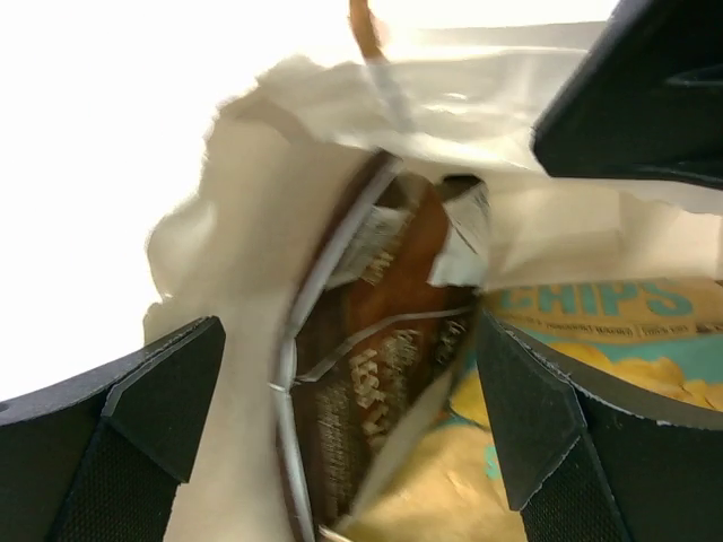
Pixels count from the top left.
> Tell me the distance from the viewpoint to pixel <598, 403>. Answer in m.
0.074 metres, roughly.
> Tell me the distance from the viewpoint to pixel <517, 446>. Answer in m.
0.108 metres, roughly.
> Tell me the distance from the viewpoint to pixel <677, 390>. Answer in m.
0.195 metres, roughly.
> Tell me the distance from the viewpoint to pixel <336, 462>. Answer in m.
0.192 metres, roughly.
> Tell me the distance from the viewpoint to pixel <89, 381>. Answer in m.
0.089 metres, roughly.
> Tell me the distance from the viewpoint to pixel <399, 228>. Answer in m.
0.222 metres, roughly.
